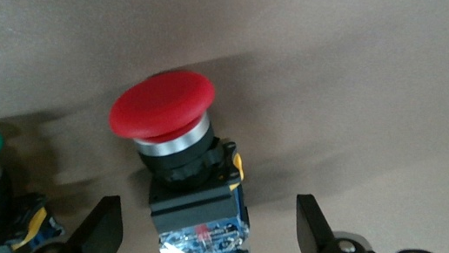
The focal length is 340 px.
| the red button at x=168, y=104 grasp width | 40 millimeters |
